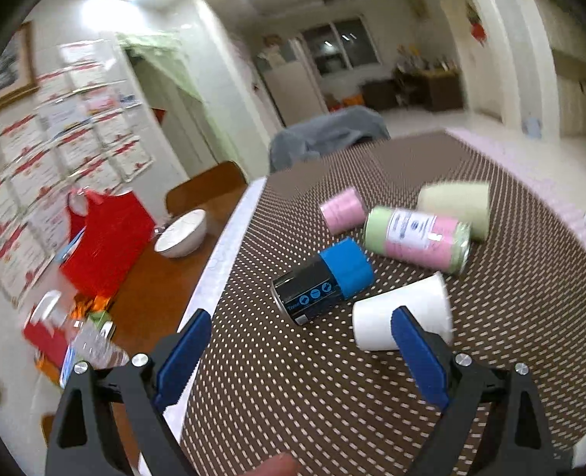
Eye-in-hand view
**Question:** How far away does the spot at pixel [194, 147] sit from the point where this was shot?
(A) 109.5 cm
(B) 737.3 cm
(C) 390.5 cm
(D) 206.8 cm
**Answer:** D

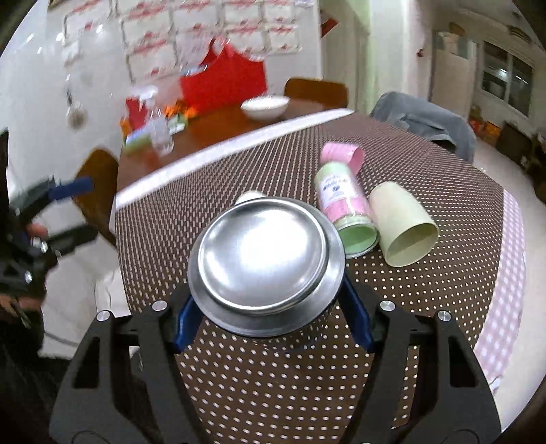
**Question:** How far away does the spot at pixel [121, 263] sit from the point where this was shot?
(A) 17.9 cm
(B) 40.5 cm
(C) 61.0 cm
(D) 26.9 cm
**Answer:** D

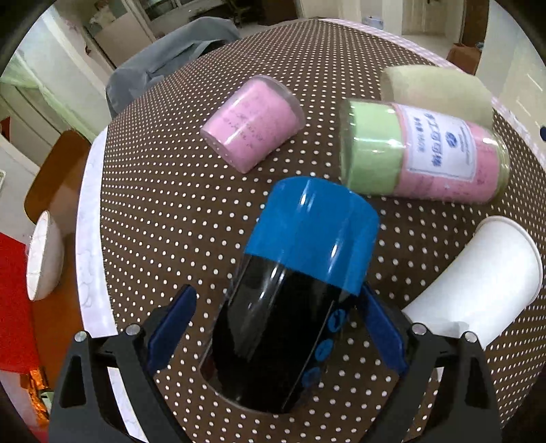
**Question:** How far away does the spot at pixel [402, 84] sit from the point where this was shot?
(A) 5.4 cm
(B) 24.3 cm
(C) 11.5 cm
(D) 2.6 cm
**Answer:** C

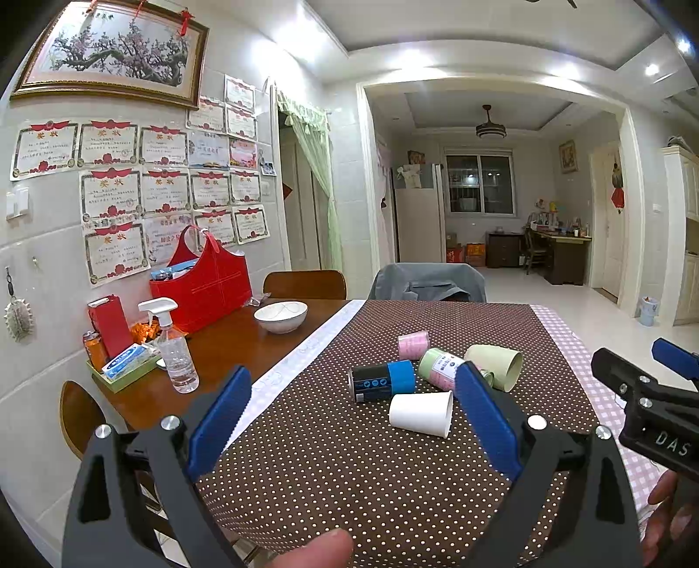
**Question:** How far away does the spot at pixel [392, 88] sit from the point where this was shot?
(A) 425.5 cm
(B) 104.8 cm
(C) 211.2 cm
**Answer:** C

